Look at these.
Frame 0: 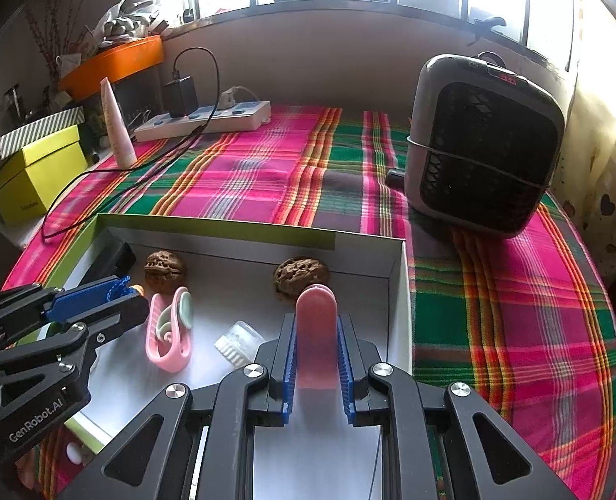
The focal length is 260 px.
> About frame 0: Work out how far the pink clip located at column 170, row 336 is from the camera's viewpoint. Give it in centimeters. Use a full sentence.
The depth of the pink clip located at column 170, row 336 is 11.6 cm.
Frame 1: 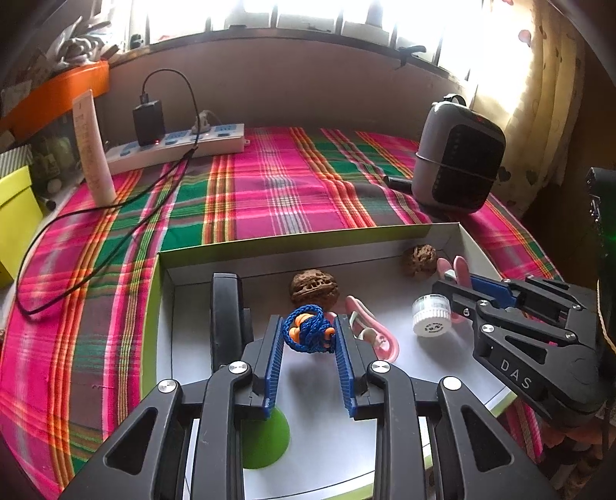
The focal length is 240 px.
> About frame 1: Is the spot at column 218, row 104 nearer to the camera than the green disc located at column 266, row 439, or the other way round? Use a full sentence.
Between the spot at column 218, row 104 and the green disc located at column 266, row 439, the nearer to the camera turns out to be the green disc located at column 266, row 439.
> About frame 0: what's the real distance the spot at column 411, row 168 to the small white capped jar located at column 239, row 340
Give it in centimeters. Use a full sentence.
A string stretched from the spot at column 411, row 168 to the small white capped jar located at column 239, row 340 would measure 16.3 cm.
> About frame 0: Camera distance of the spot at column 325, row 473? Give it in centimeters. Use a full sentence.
The spot at column 325, row 473 has a depth from the camera of 8.3 cm.
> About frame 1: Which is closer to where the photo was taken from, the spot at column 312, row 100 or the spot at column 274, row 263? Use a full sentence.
The nearer to the camera, of the spot at column 312, row 100 and the spot at column 274, row 263, is the spot at column 274, row 263.
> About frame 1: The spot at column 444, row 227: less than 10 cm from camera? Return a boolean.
False
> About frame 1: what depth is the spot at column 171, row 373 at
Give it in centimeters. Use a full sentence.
Seen from the camera, the spot at column 171, row 373 lies at a depth of 10.9 cm.
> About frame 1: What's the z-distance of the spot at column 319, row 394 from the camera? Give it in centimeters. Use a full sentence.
From the lens, the spot at column 319, row 394 is about 11.6 cm away.
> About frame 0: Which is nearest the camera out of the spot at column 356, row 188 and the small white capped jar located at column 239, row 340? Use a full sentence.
Of the spot at column 356, row 188 and the small white capped jar located at column 239, row 340, the one in front from the camera's view is the small white capped jar located at column 239, row 340.
